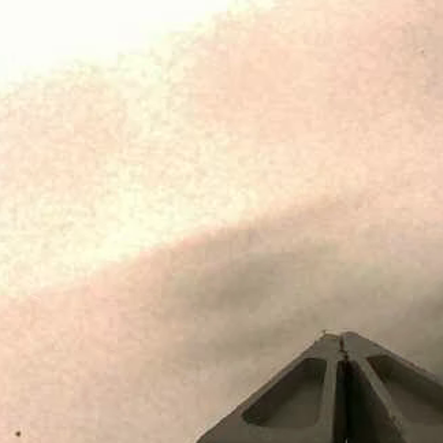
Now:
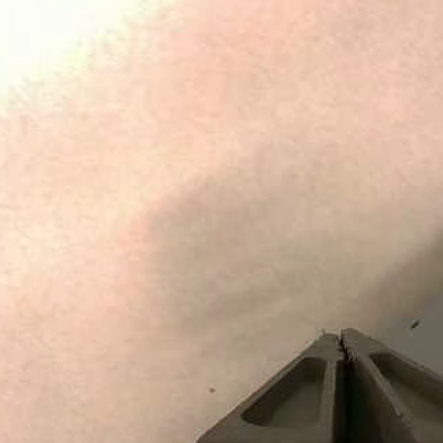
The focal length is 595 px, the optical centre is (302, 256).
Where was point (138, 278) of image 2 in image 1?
hidden
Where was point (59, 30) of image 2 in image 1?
[309, 168]
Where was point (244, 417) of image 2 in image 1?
on the gripper
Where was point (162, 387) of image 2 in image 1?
out of view
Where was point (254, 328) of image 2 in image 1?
out of view
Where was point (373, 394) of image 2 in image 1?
on the gripper
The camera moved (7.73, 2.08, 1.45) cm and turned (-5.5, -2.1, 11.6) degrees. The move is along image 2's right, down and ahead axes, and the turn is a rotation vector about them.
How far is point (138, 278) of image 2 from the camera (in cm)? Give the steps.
In image 1: hidden, so can't triangulate
Estimated depth ≈ 20.1 cm
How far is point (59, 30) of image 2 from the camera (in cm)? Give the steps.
In image 1: (309, 168)
Lens distortion: small
Corrected for the turn = (309, 168) rotated by (5.5, 2.1, -11.6) degrees = (307, 107)
Shift in x = 307 − 59 = 248 px
Pixels from centre = 307 − 302 = 5 px
Depth = (focal length × move right − pixels from centre × move ahead) ÷ shift = (595 × 7.73 − 5 × 1.45) ÷ 248 = (4599.35 − 7.25) ÷ 248 = 4592.1 ÷ 248 = 18.5 cm
